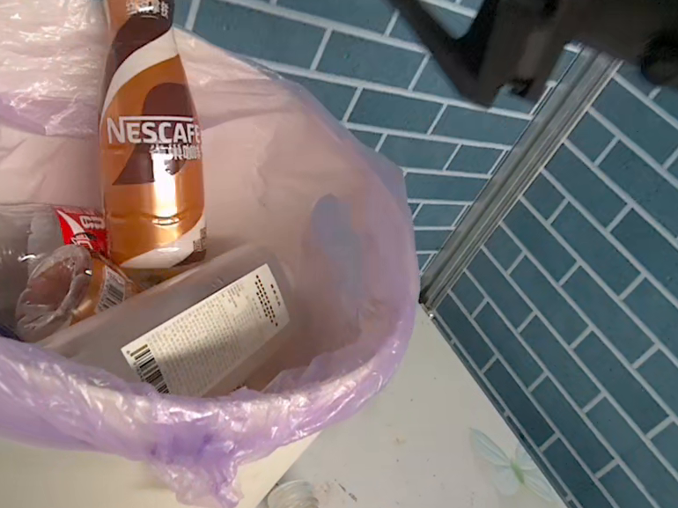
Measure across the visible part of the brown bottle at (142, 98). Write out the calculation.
True size: about 4.3 cm
Edge pixels: (104, 100), (190, 96)
Apparent size = sqrt((190 - 104)^2 + (100 - 96)^2) = 86 px
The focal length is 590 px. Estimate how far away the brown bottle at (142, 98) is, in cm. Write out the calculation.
Depth = focal length * true size / apparent size = 590 * 4.3 / 86 = 29.5 cm
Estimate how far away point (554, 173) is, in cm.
74.1
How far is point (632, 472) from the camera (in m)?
0.70
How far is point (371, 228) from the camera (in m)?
0.29
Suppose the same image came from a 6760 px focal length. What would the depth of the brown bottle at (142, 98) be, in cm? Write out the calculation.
Depth = focal length * true size / apparent size = 6760 * 4.3 / 86 = 338.0 cm
